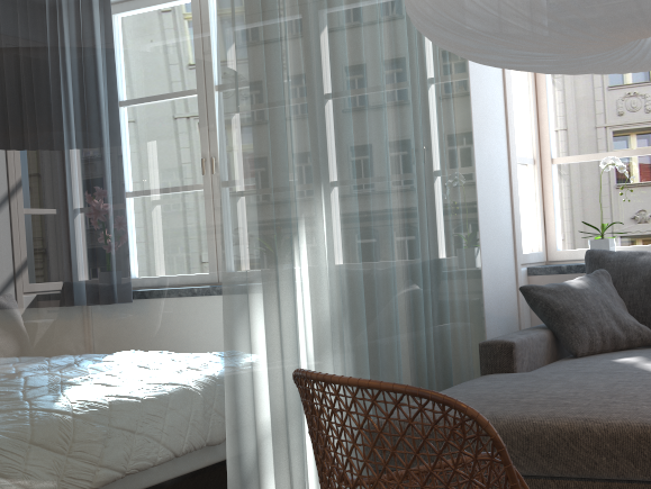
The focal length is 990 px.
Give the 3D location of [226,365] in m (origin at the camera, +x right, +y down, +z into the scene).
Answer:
(-0.28, 0.34, 2.82)

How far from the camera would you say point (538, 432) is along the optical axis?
2.80 metres

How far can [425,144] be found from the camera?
4.08 meters

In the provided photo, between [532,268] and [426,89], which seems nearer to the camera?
[426,89]

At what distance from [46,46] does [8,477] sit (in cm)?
96

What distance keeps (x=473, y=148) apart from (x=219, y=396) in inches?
85.9

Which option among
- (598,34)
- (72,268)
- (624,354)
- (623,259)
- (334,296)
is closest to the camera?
(72,268)

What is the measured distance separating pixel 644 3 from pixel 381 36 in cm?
159

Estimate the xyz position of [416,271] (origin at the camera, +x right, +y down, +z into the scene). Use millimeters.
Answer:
(362, 107, 3929)

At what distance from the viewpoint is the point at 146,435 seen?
2524mm

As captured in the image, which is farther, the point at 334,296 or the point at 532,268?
the point at 532,268

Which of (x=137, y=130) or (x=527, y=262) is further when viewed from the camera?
(x=527, y=262)

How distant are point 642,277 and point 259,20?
2.27 meters

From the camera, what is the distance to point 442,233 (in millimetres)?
4170

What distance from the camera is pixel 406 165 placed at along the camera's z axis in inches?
154

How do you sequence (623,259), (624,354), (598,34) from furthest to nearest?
(623,259)
(624,354)
(598,34)

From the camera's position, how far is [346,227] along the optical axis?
11.4 feet

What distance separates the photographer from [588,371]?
3.59 meters

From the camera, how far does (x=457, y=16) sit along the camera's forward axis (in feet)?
8.47

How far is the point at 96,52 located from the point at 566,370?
2125 millimetres

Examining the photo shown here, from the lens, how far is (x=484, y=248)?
4566 mm

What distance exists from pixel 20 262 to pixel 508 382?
1865mm

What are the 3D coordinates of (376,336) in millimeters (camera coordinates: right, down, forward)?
(185, 335, 3603)
